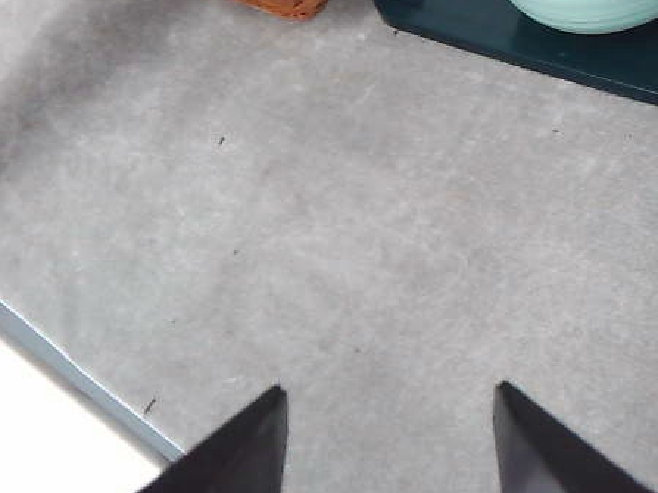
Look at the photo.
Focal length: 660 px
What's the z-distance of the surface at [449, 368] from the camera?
29.5 centimeters

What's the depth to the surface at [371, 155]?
35.7 centimeters

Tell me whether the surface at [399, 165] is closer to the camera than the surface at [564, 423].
No

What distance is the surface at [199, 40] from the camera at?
45.2 centimeters

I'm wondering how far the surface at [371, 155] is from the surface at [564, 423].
16.9 centimeters

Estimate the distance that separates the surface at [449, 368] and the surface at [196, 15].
30.8 centimeters

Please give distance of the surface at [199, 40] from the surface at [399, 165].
18.8 centimeters

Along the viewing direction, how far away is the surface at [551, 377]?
27.4 centimeters

